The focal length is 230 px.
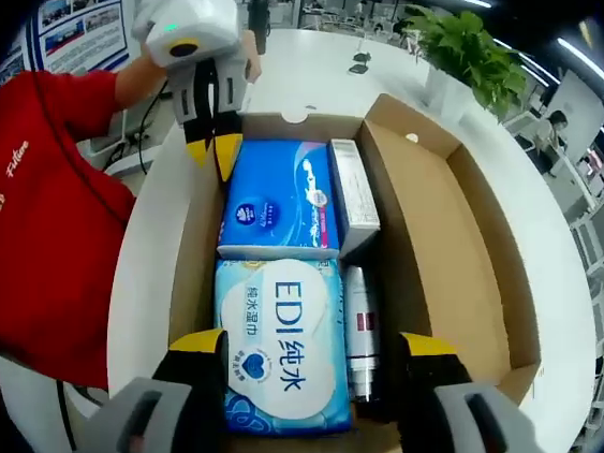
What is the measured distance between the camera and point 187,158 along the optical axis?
30.3 centimetres

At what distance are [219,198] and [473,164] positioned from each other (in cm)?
31.5

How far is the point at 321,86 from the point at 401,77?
415mm

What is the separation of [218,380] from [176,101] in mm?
225

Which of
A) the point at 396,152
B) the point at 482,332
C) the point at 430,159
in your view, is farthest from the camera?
the point at 430,159

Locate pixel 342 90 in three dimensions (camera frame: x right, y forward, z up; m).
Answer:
(0.098, 0.477, 0.333)

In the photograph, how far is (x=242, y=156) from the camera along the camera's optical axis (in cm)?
22.3

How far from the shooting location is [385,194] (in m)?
0.18

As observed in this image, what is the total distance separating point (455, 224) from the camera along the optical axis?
0.19 m

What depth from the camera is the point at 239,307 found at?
140mm

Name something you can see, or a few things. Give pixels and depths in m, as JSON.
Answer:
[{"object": "tissue pack", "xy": [280, 200], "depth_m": 0.193}, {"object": "light-blue wipes pack", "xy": [284, 344], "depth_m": 0.129}, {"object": "shoe box", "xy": [479, 263], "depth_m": 0.179}, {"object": "slim carton", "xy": [353, 184], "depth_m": 0.205}]

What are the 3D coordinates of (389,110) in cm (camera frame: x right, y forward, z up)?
(9.9, 22.0, 13.4)

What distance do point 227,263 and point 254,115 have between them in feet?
0.51

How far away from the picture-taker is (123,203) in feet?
0.86

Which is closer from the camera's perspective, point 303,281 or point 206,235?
point 303,281

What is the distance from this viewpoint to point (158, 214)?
9.71 inches

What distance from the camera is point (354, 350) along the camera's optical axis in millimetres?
159

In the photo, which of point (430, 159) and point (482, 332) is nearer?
point (482, 332)
